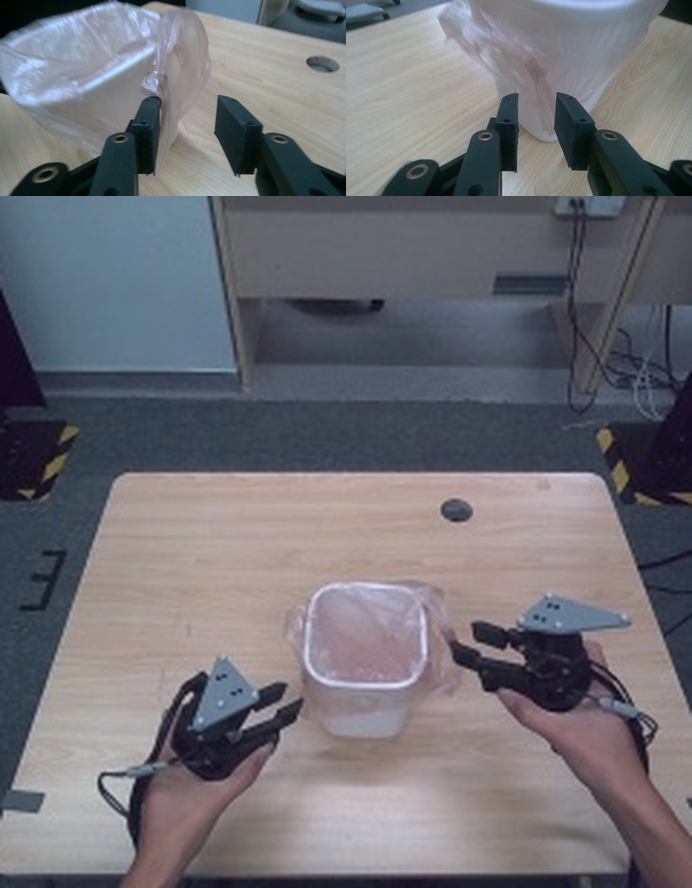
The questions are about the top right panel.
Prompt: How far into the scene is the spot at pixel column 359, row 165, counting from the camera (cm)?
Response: It's about 18.8 centimeters away.

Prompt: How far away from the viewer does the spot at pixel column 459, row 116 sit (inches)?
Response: Maybe 9.1 inches.

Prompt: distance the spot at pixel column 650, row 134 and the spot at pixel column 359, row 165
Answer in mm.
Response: roughly 335 millimeters

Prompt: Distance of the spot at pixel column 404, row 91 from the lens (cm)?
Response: I'd say 25.7 centimeters.

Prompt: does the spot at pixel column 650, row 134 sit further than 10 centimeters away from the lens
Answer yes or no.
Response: yes

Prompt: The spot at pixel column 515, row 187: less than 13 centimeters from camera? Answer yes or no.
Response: no

